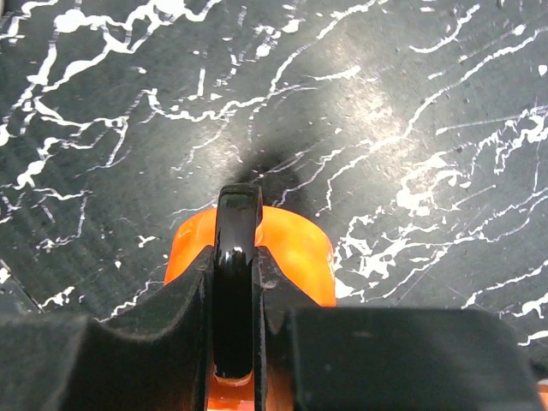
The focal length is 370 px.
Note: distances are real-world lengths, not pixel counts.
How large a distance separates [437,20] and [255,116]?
120mm

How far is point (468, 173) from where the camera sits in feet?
0.798

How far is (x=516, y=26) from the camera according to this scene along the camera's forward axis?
215 millimetres

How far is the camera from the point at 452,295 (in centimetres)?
27.1

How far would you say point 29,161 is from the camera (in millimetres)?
274

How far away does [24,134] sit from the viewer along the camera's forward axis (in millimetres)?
267

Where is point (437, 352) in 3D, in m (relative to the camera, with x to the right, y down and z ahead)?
(0.014, 0.013, 0.032)

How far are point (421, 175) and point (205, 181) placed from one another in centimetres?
14.6

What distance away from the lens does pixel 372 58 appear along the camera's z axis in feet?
0.746

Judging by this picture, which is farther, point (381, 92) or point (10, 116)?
point (10, 116)

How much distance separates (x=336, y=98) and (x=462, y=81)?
0.074 m

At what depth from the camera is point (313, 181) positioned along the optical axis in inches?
10.05

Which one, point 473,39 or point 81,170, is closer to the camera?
point 473,39

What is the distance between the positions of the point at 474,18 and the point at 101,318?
1.143 feet

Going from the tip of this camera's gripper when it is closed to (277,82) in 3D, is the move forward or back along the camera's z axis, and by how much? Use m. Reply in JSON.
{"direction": "forward", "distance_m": 0.089}

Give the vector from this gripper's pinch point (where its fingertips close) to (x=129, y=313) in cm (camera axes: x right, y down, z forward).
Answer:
(-1.5, 0.4, -7.2)

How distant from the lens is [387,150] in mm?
244

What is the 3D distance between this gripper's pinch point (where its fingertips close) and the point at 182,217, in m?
0.137

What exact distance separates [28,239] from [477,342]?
1.135ft

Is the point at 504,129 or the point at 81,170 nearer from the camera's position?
the point at 504,129

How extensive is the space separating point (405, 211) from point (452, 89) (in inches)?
3.17

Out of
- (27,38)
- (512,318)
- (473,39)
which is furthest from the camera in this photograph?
(512,318)

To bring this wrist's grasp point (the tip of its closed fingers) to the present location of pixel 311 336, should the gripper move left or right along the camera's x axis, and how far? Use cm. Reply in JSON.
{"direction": "right", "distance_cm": 1.9}

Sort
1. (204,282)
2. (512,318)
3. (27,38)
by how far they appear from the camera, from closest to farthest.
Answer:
(204,282) < (27,38) < (512,318)

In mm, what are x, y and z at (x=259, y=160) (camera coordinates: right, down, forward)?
(-11, -31, 255)

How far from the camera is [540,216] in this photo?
0.247 metres

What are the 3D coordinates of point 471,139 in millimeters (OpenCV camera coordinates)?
(122, -41, 237)
